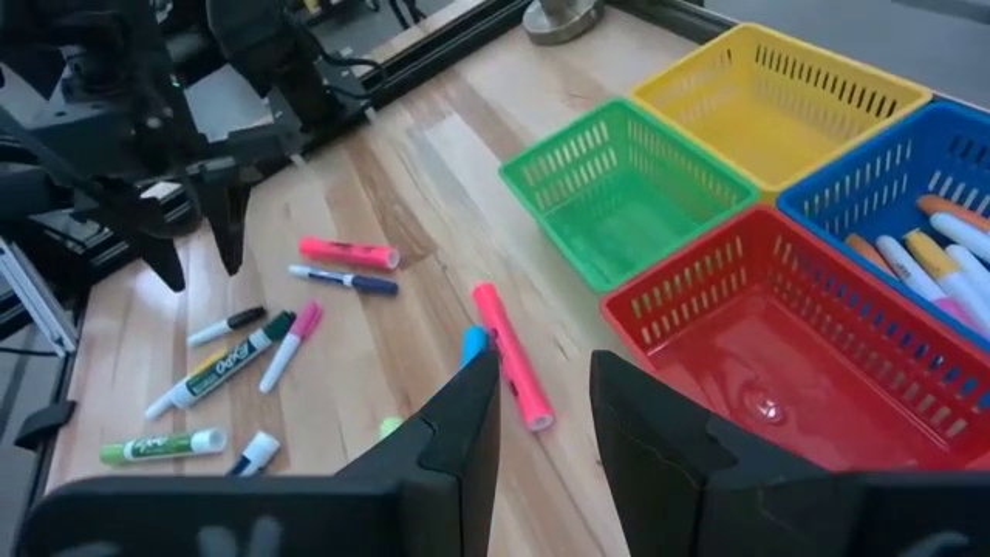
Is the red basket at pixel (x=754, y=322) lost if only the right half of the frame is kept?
no
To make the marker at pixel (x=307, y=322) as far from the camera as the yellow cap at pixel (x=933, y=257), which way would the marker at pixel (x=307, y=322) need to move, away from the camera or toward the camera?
toward the camera
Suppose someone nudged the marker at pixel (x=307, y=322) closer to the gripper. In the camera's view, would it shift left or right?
right
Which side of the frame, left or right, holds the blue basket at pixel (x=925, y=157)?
right
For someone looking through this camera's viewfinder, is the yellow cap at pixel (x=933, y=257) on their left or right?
right
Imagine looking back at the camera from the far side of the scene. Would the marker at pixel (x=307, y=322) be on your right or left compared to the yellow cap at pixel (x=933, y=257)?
right
